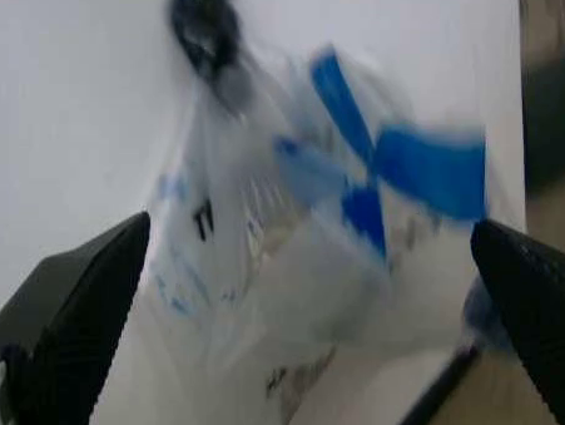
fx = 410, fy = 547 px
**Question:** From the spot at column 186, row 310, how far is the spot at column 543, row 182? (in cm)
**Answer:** Approx. 98.5 cm

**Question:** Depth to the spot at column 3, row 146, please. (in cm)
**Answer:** Approx. 31.7 cm

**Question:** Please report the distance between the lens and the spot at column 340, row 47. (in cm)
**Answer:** Approx. 47.0 cm

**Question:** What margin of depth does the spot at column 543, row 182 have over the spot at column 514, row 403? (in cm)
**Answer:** Approx. 31.5 cm

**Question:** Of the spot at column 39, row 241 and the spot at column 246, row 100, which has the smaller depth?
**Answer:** The spot at column 39, row 241

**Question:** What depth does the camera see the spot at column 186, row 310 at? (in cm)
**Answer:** Approx. 39.1 cm

